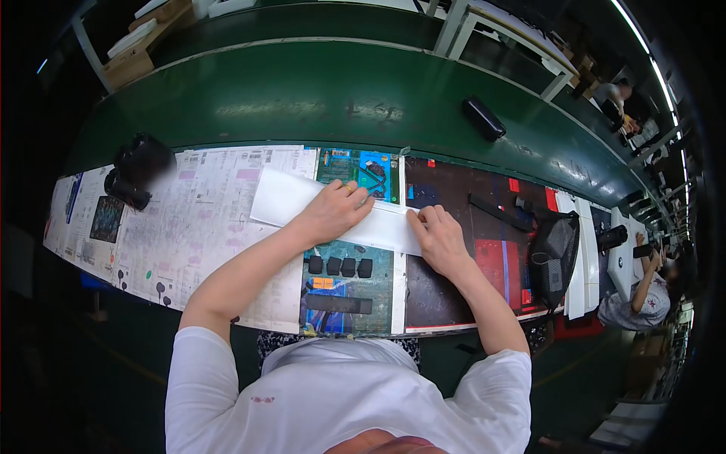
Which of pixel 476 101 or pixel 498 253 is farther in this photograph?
pixel 476 101

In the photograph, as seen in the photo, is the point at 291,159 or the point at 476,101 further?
the point at 476,101

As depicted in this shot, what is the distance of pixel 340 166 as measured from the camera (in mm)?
479

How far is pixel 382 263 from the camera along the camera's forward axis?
0.431 m

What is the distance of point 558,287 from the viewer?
0.398 meters

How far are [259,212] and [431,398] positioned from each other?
42.8cm

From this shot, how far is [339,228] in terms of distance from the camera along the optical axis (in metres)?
0.392

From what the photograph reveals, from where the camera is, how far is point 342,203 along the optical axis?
37.8cm

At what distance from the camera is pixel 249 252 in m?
0.346

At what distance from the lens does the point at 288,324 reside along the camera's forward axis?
0.381 meters

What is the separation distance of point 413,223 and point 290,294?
263mm

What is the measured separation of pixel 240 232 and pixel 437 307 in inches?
16.30

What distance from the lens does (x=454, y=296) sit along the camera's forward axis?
1.402 feet

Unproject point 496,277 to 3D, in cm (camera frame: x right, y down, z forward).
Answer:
(30.9, 10.1, 44.3)

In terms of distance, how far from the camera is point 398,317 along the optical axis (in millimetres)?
405

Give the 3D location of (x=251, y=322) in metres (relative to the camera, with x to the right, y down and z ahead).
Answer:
(-0.199, 0.168, 0.376)

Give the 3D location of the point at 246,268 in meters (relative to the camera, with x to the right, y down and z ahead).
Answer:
(-0.170, 0.057, 0.324)

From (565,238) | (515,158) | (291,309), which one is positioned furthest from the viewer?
(515,158)

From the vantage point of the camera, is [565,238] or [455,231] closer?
[455,231]

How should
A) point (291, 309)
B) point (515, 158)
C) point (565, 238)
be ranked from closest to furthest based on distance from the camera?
1. point (291, 309)
2. point (565, 238)
3. point (515, 158)

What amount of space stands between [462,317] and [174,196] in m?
0.713

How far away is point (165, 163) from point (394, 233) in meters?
0.621

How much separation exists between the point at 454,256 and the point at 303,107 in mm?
502
